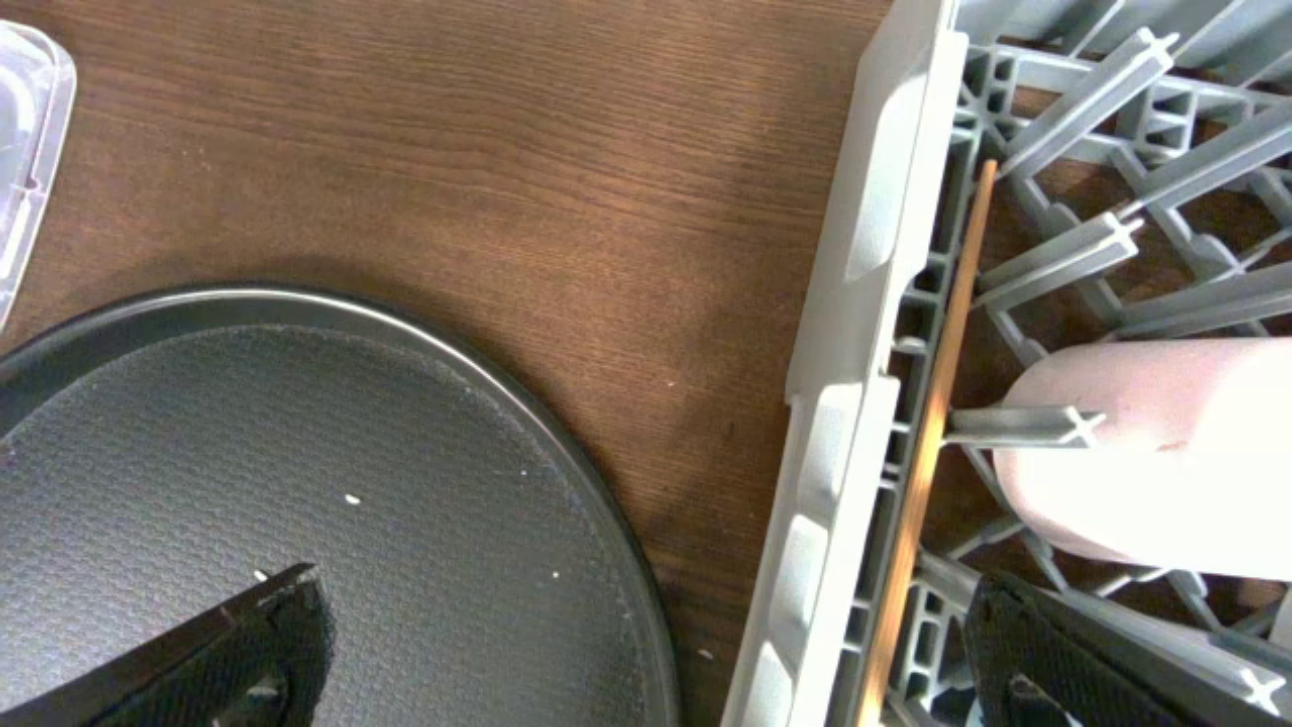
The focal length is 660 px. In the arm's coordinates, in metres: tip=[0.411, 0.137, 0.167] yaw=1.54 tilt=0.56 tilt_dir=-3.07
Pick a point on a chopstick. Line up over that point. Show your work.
Chopstick: at (941, 404)
Going straight down, the gripper lands at: (669, 502)
Offset right in the picture ≈ 0.101 m
Offset up in the picture ≈ 0.038 m
Picture right, in the arm's axes = (cos(yaw), sin(yaw)) = (cos(1.54), sin(1.54)) = (0.031, 1.000)
Picture up, in the arm's axes = (-sin(yaw), cos(yaw)) = (-1.000, 0.031)
Move = offset right × picture right + offset up × picture up = 0.101 × (0.031, 1.000) + 0.038 × (-1.000, 0.031) = (-0.035, 0.102) m
Target = tip + move = (0.411, 0.137) + (-0.035, 0.102) = (0.376, 0.239) m
Distance to move = √((-0.035)² + 0.102²) = 0.108 m
Lined up before moving (within 0.02 m)? 0.108 ≥ 0.02, so no
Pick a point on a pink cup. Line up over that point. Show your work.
Pink cup: at (1141, 455)
Going straight down, the gripper lands at: (669, 502)
Offset right in the picture ≈ 0.124 m
Offset up in the picture ≈ 0.021 m
Picture right, in the arm's axes = (cos(yaw), sin(yaw)) = (cos(1.54), sin(1.54)) = (0.031, 1.000)
Picture up, in the arm's axes = (-sin(yaw), cos(yaw)) = (-1.000, 0.031)
Move = offset right × picture right + offset up × picture up = 0.124 × (0.031, 1.000) + 0.021 × (-1.000, 0.031) = (-0.017, 0.125) m
Target = tip + move = (0.411, 0.137) + (-0.017, 0.125) = (0.394, 0.262) m
Distance to move = √((-0.017)² + 0.125²) = 0.126 m
Lined up before moving (within 0.02 m)? 0.126 ≥ 0.02, so no
